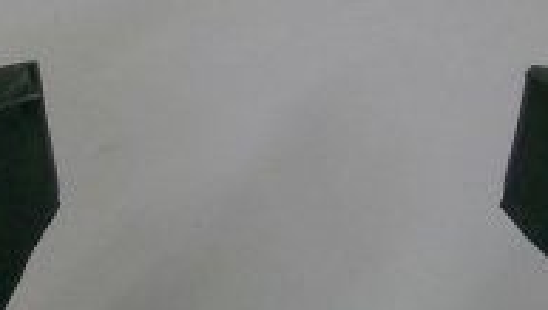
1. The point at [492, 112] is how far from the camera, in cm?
The point at [492, 112] sits about 18.8 centimetres away.
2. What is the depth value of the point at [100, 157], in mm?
That's 157 millimetres.
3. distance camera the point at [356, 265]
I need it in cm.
It's roughly 15.7 centimetres from the lens.
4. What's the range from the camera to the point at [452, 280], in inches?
About 6.3 inches.
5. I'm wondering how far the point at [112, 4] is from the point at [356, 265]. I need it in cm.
Best guess: 10.2 centimetres.
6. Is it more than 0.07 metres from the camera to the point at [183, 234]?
yes
